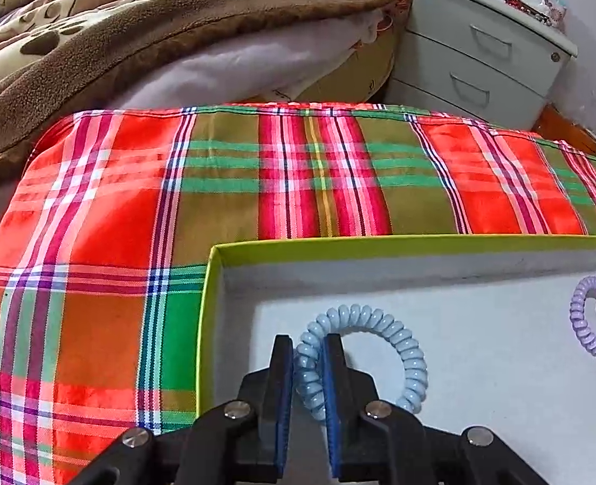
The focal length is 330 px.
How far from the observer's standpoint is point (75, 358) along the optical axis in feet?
0.372

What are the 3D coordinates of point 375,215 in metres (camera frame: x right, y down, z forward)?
(0.040, -0.014, 0.170)

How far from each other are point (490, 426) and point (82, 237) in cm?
21.3

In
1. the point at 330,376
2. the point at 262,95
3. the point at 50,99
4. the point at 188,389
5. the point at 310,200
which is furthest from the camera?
the point at 262,95

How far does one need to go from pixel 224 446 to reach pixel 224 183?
13.8 centimetres

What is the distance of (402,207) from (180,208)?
0.383 ft

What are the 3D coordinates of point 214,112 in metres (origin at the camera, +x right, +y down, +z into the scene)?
(-0.057, -0.089, 0.208)

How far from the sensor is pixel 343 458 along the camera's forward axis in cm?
6.0

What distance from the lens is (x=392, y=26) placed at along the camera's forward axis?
659mm

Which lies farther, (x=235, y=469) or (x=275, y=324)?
(x=275, y=324)

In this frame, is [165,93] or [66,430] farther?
[165,93]

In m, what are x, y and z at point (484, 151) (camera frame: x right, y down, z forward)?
(0.140, -0.070, 0.215)

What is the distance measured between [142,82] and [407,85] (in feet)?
2.227

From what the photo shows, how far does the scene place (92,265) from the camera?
13.6 cm

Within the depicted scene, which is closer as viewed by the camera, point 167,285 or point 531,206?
point 167,285

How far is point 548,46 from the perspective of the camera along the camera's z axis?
0.482m

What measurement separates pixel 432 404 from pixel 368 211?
0.328 feet

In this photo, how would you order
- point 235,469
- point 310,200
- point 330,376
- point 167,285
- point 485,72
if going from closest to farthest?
point 235,469 → point 330,376 → point 167,285 → point 310,200 → point 485,72

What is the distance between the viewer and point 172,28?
1.034ft

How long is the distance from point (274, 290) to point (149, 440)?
8.7 centimetres

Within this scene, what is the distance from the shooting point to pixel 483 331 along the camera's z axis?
0.138m

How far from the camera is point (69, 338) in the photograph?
117 mm

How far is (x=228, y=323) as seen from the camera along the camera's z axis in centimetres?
13.1
